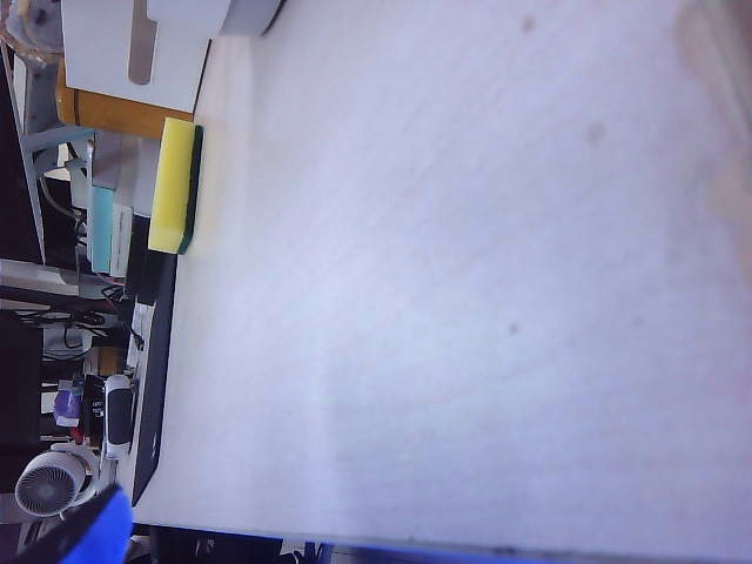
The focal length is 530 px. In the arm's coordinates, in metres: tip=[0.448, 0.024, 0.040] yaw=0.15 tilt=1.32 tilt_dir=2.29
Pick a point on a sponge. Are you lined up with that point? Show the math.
Sponge: at (176, 190)
Going straight down, the gripper lands at: (364, 489)
Offset right in the image ≈ -0.334 m
Offset up in the image ≈ 0.241 m
Image right, in the arm's axes = (cos(yaw), sin(yaw)) = (cos(0.15), sin(0.15)) = (0.989, 0.149)
Image up, in the arm's axes = (-sin(yaw), cos(yaw)) = (-0.149, 0.989)
Move = offset right * image right + offset up * image up = -0.334 * (0.989, 0.149) + 0.241 * (-0.149, 0.989) = (-0.366, 0.189) m
New position = tip + move = (0.448, 0.024) + (-0.366, 0.189) = (0.082, 0.213) m
Length of the move = sqrt((-0.366)^2 + 0.189^2) = 0.412 m
Lined up (within 0.02 m)? 0.412 >= 0.02, so no
